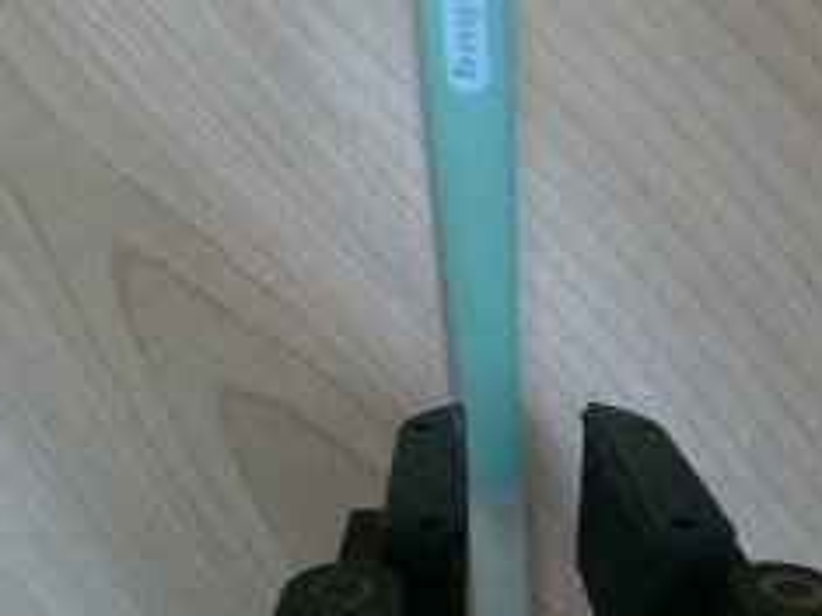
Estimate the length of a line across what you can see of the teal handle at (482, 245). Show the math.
Actual span ≈ 1.3 cm
Edges: (439, 247), (516, 244)
Span in pixels = √((516 − 439)² + (247 − 244)²) = 77 px
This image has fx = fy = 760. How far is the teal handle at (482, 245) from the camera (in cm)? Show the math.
Distance = focal length × actual span ÷ span in pixels = 760 × 1.3 ÷ 77 = 12.8 cm
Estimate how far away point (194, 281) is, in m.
0.127
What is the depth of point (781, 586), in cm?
7.1
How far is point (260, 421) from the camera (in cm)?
12.8
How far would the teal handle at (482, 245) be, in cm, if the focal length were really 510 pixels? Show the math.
Distance = focal length × actual span ÷ span in pixels = 510 × 1.3 ÷ 77 = 8.6 cm
